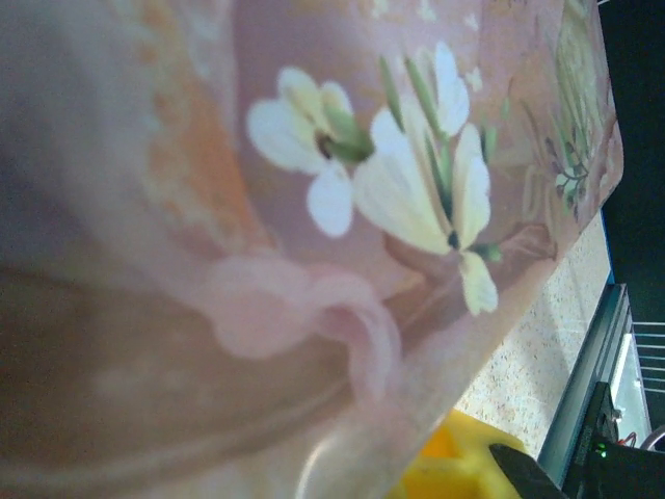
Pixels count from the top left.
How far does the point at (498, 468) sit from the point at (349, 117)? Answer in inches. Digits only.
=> 2.1
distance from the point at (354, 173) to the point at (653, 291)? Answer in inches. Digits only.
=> 25.9
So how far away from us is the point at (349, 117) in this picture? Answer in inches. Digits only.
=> 2.4
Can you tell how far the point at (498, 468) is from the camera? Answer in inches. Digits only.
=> 2.2
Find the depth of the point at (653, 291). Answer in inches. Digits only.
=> 21.6
